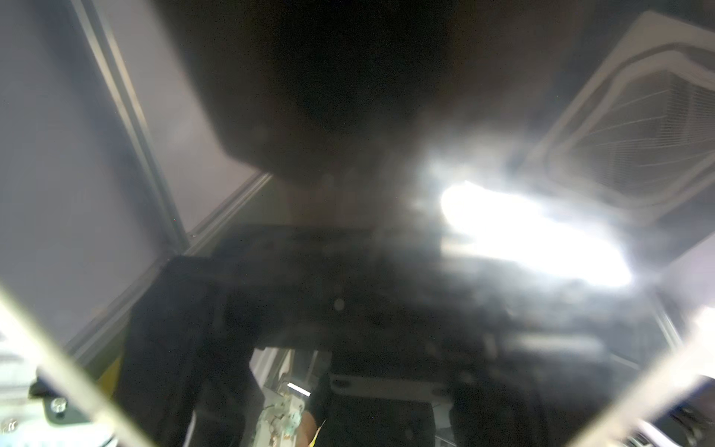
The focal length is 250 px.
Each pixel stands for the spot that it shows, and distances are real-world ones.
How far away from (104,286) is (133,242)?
0.043 m

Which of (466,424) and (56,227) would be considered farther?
(56,227)

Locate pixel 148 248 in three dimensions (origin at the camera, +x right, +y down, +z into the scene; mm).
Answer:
(-153, 20, 189)

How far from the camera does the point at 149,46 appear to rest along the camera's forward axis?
0.148 metres

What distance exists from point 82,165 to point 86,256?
0.064m

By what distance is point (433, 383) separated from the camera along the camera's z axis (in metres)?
0.070

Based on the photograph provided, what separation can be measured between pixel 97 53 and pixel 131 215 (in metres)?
0.094

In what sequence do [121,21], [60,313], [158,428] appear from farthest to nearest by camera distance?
[60,313] → [121,21] → [158,428]

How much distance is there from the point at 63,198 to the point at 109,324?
3.95 inches

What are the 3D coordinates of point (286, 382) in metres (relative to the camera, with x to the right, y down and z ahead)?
(-0.019, 0.045, 0.074)

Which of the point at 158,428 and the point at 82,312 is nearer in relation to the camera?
the point at 158,428

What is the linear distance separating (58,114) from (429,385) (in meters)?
0.235

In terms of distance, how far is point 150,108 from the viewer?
15.9 centimetres

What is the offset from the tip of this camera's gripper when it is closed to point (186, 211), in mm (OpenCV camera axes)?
(-123, -57, 91)

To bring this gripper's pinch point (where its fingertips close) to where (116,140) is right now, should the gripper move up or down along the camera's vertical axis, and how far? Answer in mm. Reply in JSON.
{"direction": "up", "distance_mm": 98}

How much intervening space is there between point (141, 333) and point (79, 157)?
0.165m

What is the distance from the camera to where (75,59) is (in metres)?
0.142

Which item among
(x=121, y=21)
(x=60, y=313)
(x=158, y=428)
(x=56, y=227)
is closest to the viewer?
(x=158, y=428)

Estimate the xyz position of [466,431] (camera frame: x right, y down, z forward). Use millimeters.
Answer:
(28, 49, 62)

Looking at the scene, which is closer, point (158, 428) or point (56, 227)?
point (158, 428)

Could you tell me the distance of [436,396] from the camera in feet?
0.228

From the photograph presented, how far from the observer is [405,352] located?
0.223 ft

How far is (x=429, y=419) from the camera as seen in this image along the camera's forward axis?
6.8 centimetres

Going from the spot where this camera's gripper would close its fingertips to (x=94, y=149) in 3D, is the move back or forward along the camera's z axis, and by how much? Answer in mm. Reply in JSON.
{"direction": "forward", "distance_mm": 64}

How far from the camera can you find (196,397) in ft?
0.221

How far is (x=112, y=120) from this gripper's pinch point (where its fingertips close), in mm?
195

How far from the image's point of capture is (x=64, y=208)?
166 millimetres
